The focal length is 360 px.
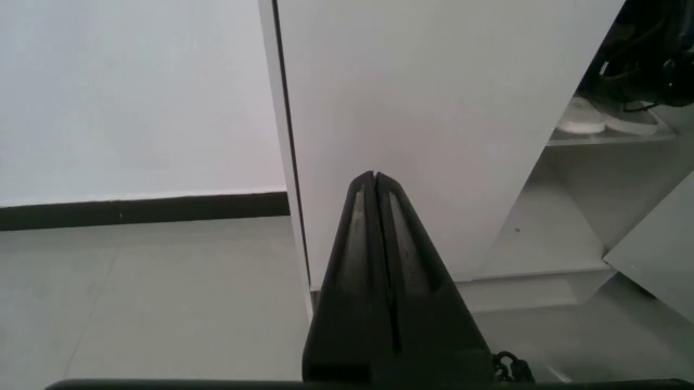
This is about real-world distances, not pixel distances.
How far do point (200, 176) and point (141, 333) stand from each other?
10.44 inches

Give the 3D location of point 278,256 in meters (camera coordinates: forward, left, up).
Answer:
(0.627, 0.115, -0.104)

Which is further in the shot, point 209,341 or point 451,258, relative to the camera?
point 209,341

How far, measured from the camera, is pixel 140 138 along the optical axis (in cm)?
54.6

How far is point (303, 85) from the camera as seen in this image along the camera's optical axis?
0.242 metres

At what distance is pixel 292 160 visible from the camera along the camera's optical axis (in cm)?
28.7

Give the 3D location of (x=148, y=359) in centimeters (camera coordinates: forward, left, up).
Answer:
(52.3, 29.1, -24.2)

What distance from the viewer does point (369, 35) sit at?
0.222 m

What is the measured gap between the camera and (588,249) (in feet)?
1.679

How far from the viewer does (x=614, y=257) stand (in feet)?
1.577

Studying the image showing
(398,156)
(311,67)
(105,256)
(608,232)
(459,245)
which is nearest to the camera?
(311,67)

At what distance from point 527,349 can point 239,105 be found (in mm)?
582

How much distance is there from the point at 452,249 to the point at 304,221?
0.176m

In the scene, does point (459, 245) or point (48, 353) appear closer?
point (459, 245)

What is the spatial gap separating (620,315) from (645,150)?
316mm

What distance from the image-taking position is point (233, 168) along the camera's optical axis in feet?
1.961

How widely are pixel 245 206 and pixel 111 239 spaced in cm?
25.6

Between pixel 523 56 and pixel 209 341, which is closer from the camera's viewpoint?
pixel 523 56

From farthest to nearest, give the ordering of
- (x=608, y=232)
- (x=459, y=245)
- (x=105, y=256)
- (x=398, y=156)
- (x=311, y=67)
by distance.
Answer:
(x=105, y=256)
(x=608, y=232)
(x=459, y=245)
(x=398, y=156)
(x=311, y=67)

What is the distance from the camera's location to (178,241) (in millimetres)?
644

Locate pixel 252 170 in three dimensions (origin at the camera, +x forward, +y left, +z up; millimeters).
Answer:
(604, 155, 46)

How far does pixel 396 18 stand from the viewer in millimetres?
217

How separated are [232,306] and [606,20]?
22.64 inches
